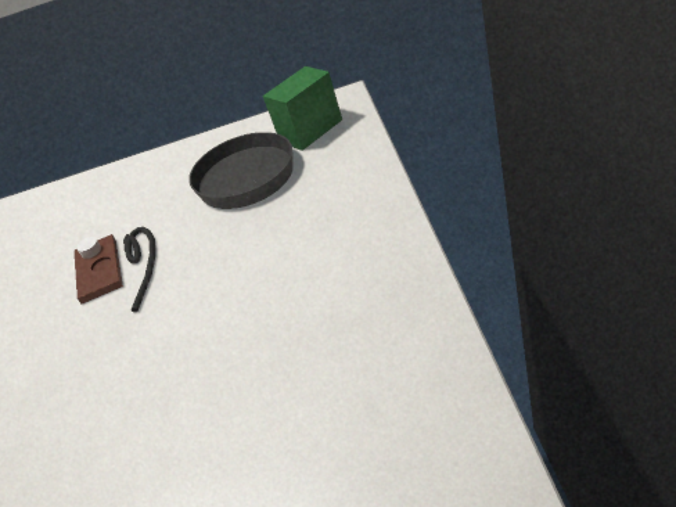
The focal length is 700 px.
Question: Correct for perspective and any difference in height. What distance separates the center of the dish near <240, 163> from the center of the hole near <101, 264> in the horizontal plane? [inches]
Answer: 7.4 inches

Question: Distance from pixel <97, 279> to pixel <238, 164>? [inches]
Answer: 8.4 inches

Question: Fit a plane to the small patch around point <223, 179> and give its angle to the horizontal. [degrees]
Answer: 0°

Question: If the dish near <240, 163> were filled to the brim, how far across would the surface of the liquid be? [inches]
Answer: 4.7 inches

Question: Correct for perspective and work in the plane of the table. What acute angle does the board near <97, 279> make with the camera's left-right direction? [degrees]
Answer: 71°

